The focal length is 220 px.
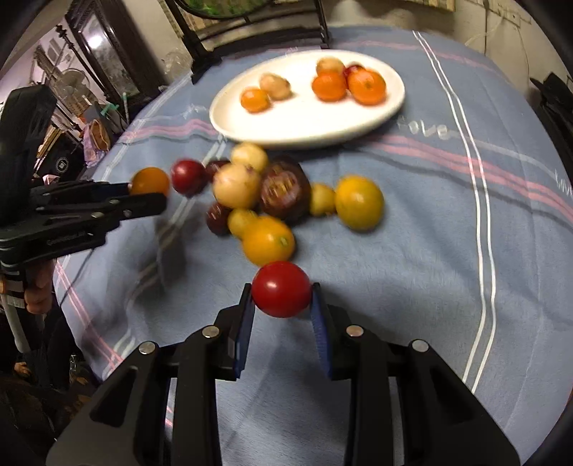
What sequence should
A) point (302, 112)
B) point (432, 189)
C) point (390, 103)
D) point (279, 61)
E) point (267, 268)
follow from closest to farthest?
1. point (267, 268)
2. point (432, 189)
3. point (390, 103)
4. point (302, 112)
5. point (279, 61)

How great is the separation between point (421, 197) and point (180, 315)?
0.238 metres

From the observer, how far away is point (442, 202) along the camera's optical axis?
0.503 ft

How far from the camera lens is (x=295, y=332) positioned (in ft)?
0.480

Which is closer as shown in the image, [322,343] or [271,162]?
[322,343]

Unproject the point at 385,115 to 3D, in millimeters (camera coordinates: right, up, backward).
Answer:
(96, 112, -171)

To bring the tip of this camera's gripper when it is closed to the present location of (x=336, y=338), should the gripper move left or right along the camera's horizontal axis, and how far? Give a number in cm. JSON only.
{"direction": "right", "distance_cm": 1.8}

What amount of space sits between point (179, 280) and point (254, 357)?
10.3 cm

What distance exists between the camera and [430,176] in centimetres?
16.6

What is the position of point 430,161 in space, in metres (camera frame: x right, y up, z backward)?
(0.143, 0.071, -0.172)

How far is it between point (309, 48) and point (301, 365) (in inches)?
22.56

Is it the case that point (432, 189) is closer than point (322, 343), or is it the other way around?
point (322, 343)

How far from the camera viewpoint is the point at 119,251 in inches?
9.31

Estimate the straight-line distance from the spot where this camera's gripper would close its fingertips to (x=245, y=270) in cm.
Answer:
6.1

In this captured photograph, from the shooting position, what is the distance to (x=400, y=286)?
0.457 ft

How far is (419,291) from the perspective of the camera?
133 mm

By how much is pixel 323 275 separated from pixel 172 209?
0.624 feet

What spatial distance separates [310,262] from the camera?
0.167 metres

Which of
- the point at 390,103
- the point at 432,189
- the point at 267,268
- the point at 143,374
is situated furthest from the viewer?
the point at 390,103

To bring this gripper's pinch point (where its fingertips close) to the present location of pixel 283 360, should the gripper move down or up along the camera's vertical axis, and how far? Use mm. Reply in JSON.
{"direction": "down", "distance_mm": 53}

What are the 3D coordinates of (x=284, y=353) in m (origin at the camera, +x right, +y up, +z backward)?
(0.001, -0.085, -0.141)

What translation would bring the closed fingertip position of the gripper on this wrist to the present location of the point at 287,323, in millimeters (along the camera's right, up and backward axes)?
(1, -28, -22)

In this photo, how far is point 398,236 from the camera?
155 mm

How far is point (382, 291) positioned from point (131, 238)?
0.288m

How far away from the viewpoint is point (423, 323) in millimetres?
123

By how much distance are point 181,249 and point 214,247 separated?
1.62 inches

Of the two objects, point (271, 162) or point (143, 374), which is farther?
point (271, 162)
